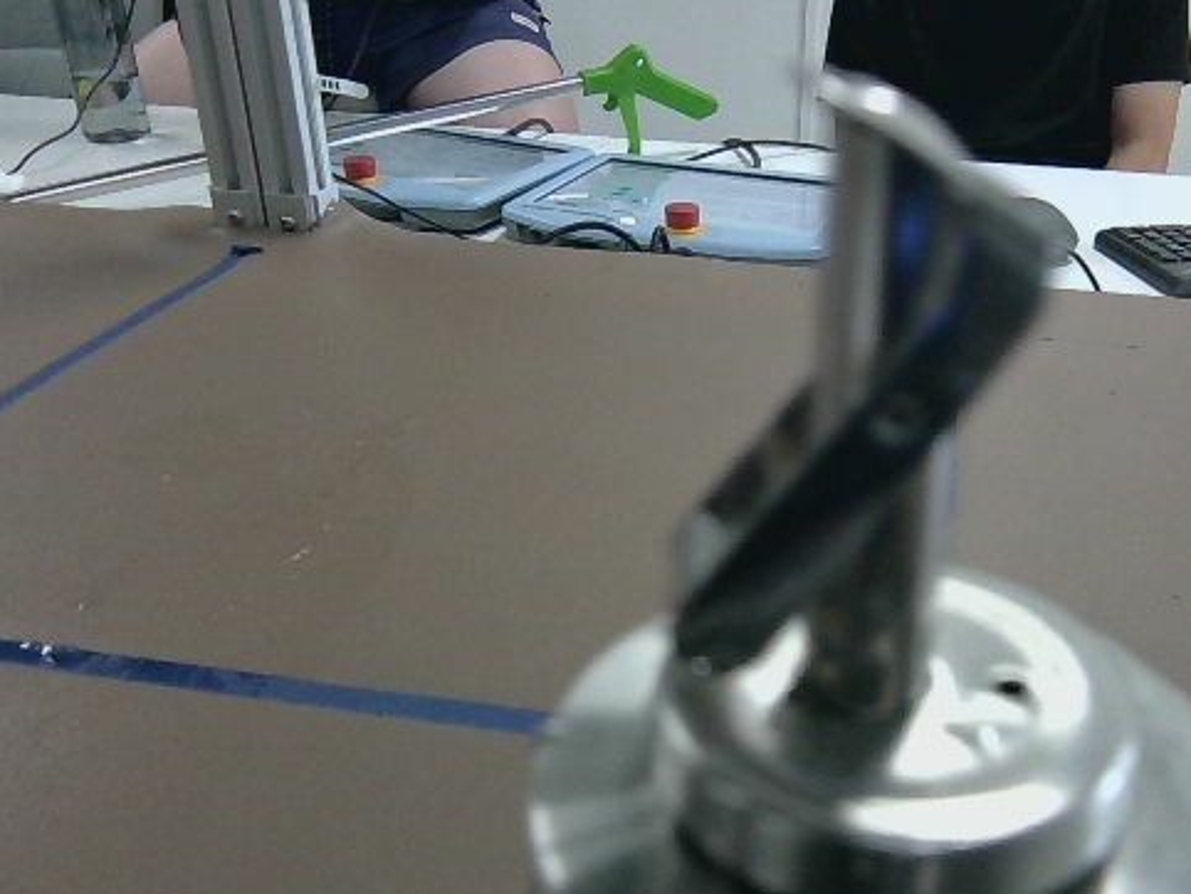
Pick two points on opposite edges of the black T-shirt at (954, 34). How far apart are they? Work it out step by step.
Actual span ≈ 46.3 cm
Endpoints: (829, 34), (1187, 34)
Span in the image = 1187 − 829 = 358 px
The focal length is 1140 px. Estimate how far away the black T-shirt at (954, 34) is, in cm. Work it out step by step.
Distance = focal length × actual span / span in the image = 1140 × 46.3 / 358 = 147.4 cm
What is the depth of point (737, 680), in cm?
13.5
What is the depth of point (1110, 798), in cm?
12.2
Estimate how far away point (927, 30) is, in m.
1.49
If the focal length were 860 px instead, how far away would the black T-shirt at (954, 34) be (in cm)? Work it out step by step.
Distance = focal length × actual span / span in the image = 860 × 46.3 / 358 = 111.2 cm
